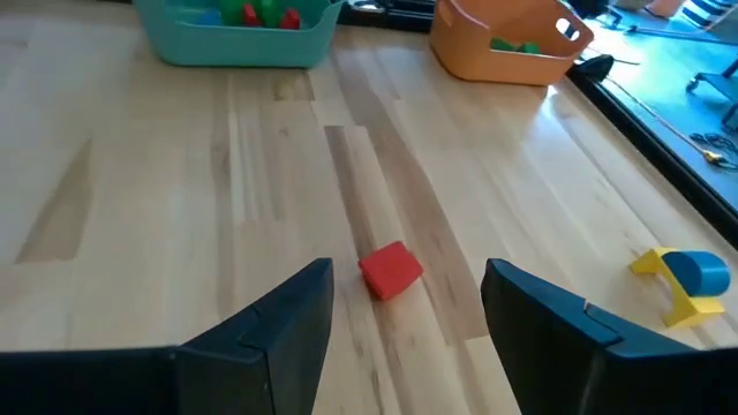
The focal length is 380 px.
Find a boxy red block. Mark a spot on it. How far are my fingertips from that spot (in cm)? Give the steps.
Where the fingertips would meet: at (413, 272), depth ≈ 10.9 cm
Boxy red block: at (390, 271), depth ≈ 25.8 cm
Forward = object depth - fingertip depth = 25.8 - 10.9 = 14.9 cm
Right of the fingertips ≈ -0.1 cm
Down from the fingertips ≈ 2.5 cm
Straight-line distance = √(forward² + right² + down²) = √(14.9² + (-0.1)² + 2.5²) = 15.1 cm
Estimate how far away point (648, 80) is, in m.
2.851
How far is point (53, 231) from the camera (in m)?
0.241
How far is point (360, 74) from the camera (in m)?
0.448
